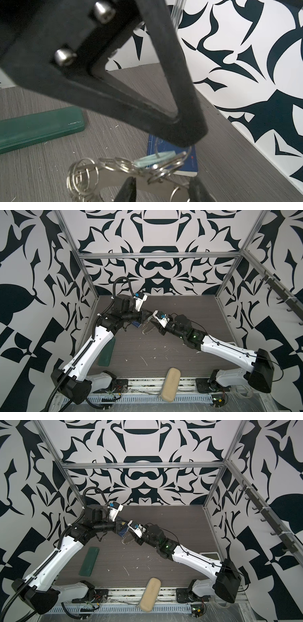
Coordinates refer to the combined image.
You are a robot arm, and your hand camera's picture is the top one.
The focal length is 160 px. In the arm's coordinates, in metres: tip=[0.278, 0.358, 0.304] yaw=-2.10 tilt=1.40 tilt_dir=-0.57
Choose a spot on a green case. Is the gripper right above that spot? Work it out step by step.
Green case: at (30, 131)
Going straight down, the gripper lands at: (162, 184)
Gap right in the image ≈ -0.251 m
Gap up in the image ≈ 0.203 m
Image right, in the arm's axes = (cos(yaw), sin(yaw)) = (cos(-2.10), sin(-2.10)) = (-0.505, -0.863)
Image up, in the arm's axes = (-sin(yaw), cos(yaw)) = (0.863, -0.505)
Move = gap right * image right + gap up * image up = -0.251 * (-0.505, -0.863) + 0.203 * (0.863, -0.505) = (0.302, 0.114) m
New position = tip + move = (0.278, 0.358) + (0.302, 0.114) = (0.580, 0.472) m
Length of the move = sqrt(0.302^2 + 0.114^2) = 0.323 m
Lined up (within 0.02 m)? 0.323 >= 0.02, so no
